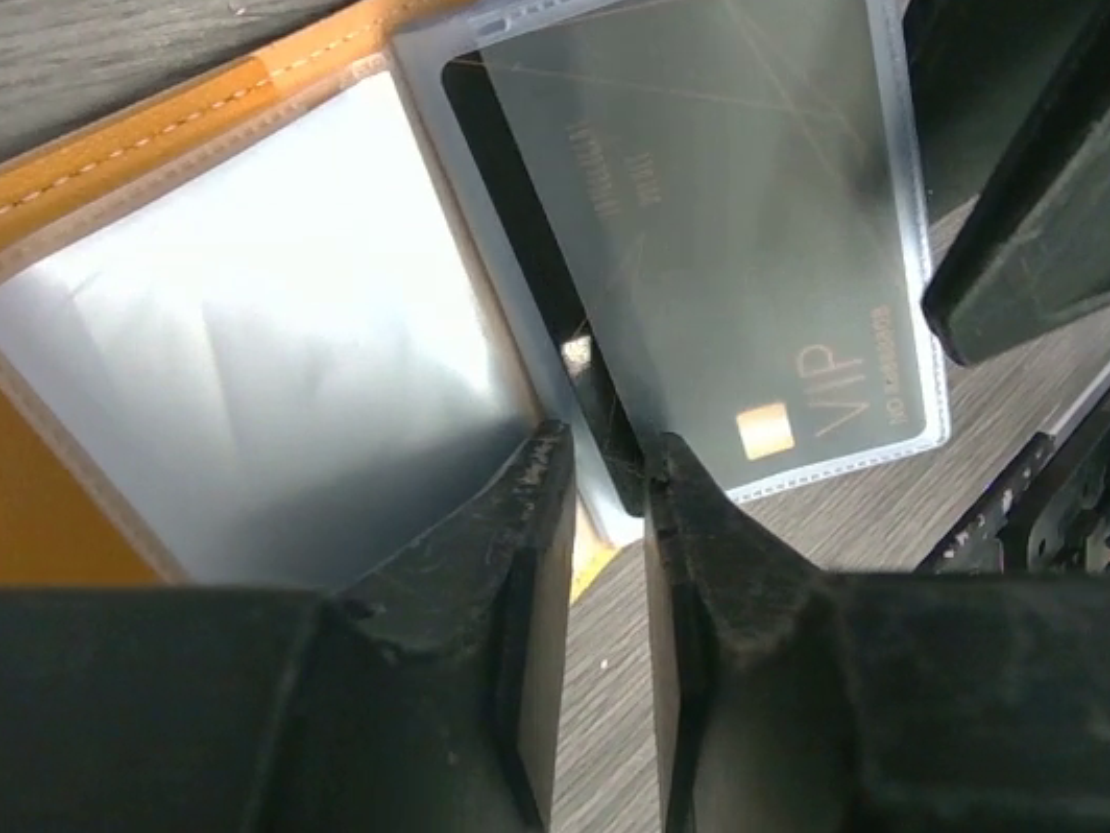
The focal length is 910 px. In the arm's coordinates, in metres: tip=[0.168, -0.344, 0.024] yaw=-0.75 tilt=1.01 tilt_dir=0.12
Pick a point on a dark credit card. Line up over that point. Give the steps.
Dark credit card: pixel (672, 122)
Where the gripper would land: (604, 450)
Error right in the image ~ -0.008 m, ignoring height (the point only appears right of the landing spot because of the viewpoint)
Error up in the image ~ 0.051 m
Image right, in the arm's axes = (cos(yaw), sin(yaw)) = (cos(-0.75), sin(-0.75)) = (0.732, -0.682)
Image up, in the arm's axes = (-sin(yaw), cos(yaw)) = (0.682, 0.732)
Move = error right * image right + error up * image up = -0.008 * (0.732, -0.682) + 0.051 * (0.682, 0.732) = (0.029, 0.043) m
New position = tip + move = (0.168, -0.344) + (0.029, 0.043) = (0.197, -0.301) m
Length of the move = sqrt(0.029**2 + 0.043**2) = 0.052 m
Lined up already (within 0.02 m)? 0.052 >= 0.02, so no
